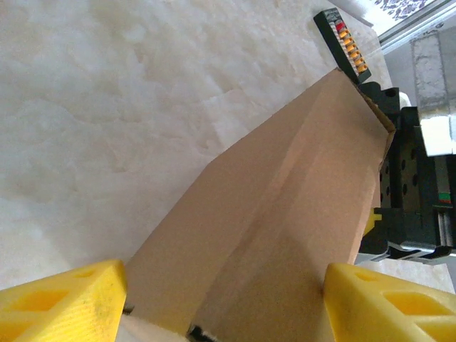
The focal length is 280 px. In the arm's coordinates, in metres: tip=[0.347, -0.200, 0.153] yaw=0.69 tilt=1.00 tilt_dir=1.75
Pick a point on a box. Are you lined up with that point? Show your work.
Box: pixel (233, 263)
Going straight down, the gripper lands at: (225, 275)
Offset right in the picture ≈ -0.002 m
Offset up in the picture ≈ 0.003 m
Picture right, in the arm's axes = (cos(yaw), sin(yaw)) = (cos(0.69), sin(0.69)) = (0.771, 0.637)
Picture up, in the arm's axes = (-sin(yaw), cos(yaw)) = (-0.637, 0.771)
Move = offset right · picture right + offset up · picture up = -0.002 · (0.771, 0.637) + 0.003 · (-0.637, 0.771) = (-0.003, 0.001) m
New position = tip + move = (0.347, -0.200) + (-0.003, 0.001) = (0.344, -0.199) m
Length of the move = √((-0.003)² + 0.001²) = 0.003 m
Lined up (within 0.02 m)? 0.003 < 0.02, so yes
